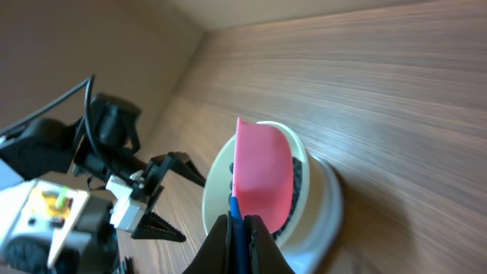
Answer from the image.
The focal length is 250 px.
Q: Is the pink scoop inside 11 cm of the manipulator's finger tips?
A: yes
